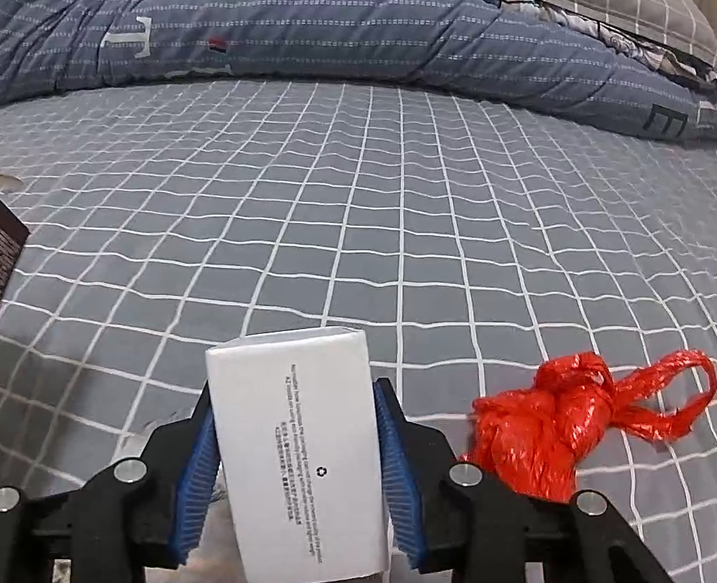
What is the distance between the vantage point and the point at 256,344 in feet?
0.33

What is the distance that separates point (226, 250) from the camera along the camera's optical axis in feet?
1.09

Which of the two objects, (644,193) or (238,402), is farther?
(644,193)

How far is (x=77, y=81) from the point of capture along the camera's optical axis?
2.304ft

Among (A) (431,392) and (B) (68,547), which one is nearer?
(B) (68,547)

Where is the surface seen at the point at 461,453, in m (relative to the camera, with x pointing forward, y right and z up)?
(0.212, 0.056, -0.084)

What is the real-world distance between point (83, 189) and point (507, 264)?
0.44 metres

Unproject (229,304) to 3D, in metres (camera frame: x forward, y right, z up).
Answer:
(0.286, -0.087, -0.009)

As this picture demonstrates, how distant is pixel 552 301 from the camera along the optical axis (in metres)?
0.31

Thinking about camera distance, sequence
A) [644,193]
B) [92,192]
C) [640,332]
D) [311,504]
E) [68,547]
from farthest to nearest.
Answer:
[644,193] → [92,192] → [640,332] → [311,504] → [68,547]

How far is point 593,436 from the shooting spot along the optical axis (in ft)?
0.62

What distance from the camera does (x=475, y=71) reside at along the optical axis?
67.1 centimetres

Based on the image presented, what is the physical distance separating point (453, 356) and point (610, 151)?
58.6 centimetres

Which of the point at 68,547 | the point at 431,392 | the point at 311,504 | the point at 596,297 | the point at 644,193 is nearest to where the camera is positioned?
the point at 68,547

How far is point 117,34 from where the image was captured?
64.9cm

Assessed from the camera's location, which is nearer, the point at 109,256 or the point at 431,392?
the point at 431,392

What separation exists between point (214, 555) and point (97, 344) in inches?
6.52

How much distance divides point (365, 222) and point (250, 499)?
30.7 centimetres

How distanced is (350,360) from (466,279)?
0.785 ft

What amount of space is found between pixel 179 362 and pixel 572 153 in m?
0.60

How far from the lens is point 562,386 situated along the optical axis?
207mm

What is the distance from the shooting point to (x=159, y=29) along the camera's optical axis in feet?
2.11

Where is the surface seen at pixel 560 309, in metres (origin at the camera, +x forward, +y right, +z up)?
(0.305, 0.155, -0.014)
